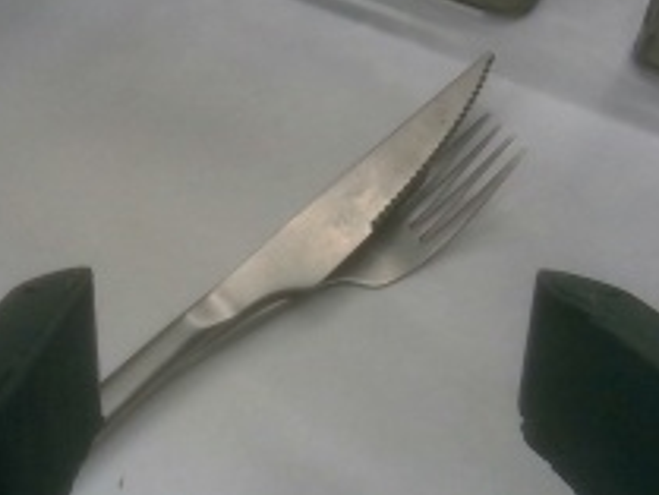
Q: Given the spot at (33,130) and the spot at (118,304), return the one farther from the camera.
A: The spot at (33,130)
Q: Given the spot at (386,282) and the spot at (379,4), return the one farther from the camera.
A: The spot at (379,4)
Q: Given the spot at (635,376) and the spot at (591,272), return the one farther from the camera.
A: The spot at (591,272)
